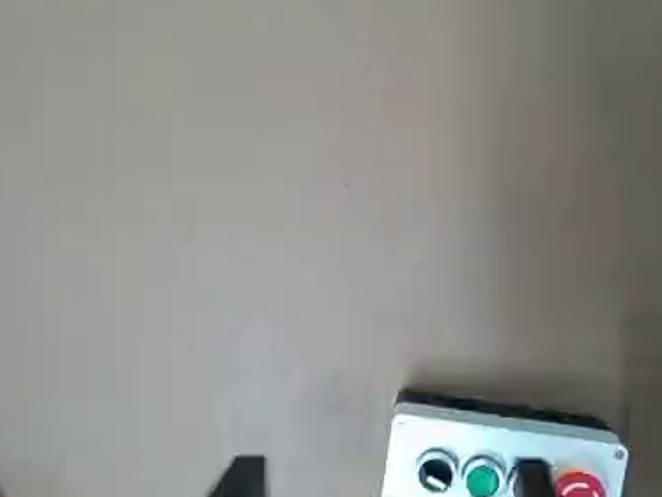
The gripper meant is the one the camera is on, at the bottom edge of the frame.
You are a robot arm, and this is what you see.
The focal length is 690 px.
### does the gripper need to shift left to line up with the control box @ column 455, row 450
No

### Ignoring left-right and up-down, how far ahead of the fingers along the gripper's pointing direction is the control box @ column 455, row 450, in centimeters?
31.7 centimeters

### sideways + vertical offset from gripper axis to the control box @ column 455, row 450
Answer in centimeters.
Right by 2.1 centimeters, down by 12.2 centimeters

